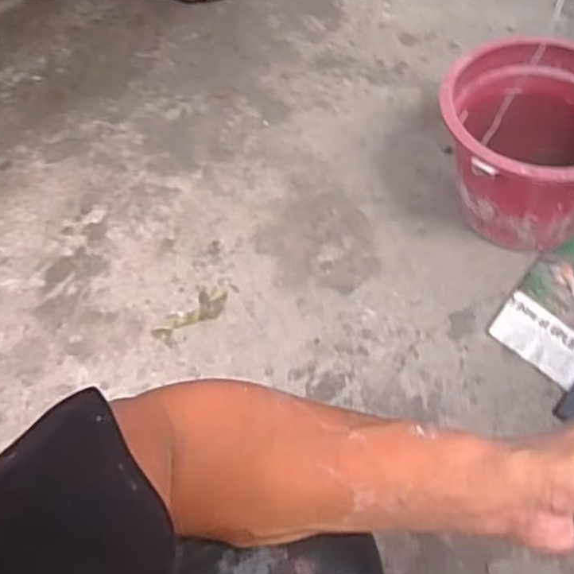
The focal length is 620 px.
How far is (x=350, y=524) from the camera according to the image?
0.37 m

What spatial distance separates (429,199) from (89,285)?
0.51 m

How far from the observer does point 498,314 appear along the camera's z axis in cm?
84.3

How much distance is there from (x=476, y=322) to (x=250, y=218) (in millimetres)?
377

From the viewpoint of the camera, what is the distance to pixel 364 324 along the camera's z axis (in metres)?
0.87

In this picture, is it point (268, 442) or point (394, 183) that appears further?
point (394, 183)

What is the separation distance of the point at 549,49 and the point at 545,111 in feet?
0.32

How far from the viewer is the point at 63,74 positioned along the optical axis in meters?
1.19

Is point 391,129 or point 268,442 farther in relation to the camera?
point 391,129

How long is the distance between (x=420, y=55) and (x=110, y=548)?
3.444 ft

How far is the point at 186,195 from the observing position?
1.02 metres

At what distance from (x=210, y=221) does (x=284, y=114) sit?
247mm

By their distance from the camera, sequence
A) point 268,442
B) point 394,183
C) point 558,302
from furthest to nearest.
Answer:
point 394,183
point 558,302
point 268,442

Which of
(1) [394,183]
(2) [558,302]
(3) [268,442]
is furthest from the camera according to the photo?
(1) [394,183]

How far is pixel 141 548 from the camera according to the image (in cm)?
30.4

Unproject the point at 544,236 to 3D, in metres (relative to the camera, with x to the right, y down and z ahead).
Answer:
(0.367, -0.068, 0.838)

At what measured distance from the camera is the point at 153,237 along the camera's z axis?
98.6cm

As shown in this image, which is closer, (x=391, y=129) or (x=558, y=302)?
(x=558, y=302)

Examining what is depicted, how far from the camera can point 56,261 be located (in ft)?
3.24

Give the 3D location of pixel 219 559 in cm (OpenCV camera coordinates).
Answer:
(-3.1, 14.4, 39.9)

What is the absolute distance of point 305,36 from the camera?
3.889ft

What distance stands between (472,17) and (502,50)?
41.0 centimetres

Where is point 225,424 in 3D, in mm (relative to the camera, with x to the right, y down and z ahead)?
(-30, 71, 382)
